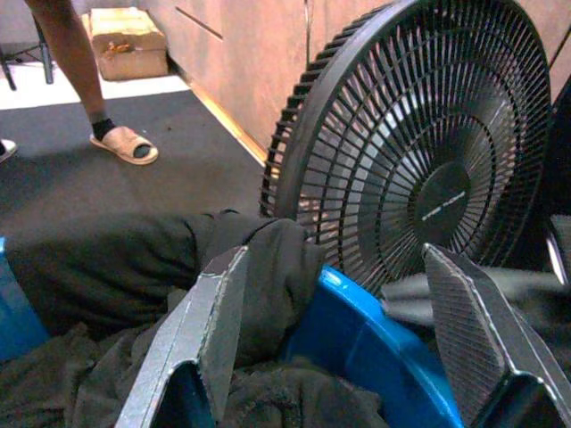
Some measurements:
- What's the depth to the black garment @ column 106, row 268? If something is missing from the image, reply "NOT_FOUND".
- Approximately 8.1 inches
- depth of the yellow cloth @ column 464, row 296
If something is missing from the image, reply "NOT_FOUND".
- NOT_FOUND
